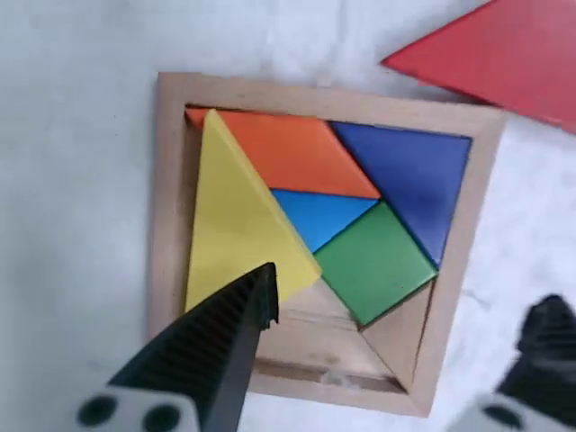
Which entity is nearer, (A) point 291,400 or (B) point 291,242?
(B) point 291,242

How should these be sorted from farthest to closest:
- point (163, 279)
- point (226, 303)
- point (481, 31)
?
1. point (163, 279)
2. point (481, 31)
3. point (226, 303)

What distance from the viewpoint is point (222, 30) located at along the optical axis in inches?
5.68

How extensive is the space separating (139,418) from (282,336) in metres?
0.102

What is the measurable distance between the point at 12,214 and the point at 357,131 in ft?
0.468

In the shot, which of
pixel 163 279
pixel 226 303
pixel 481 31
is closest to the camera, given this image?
pixel 226 303

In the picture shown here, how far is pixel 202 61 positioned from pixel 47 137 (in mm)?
68

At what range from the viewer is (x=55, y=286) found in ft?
0.571

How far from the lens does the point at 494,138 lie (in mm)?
143

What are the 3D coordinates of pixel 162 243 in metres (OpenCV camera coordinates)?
(-0.054, 0.011, 0.162)

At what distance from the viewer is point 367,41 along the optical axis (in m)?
0.144

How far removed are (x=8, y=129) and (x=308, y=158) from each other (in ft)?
0.381

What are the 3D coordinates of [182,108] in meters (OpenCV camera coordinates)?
(-0.041, -0.038, 0.144)

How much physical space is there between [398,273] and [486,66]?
79 mm

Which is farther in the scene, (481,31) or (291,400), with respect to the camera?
(291,400)

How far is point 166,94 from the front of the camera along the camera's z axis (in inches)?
5.67

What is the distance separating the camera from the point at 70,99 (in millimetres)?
152

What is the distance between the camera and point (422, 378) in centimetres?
16.9

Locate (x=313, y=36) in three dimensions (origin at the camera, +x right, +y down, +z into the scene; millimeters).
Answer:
(5, -64, 144)

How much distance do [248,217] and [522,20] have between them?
0.114 meters

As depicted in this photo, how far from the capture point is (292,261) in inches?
6.07

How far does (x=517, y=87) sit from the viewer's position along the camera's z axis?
0.451ft
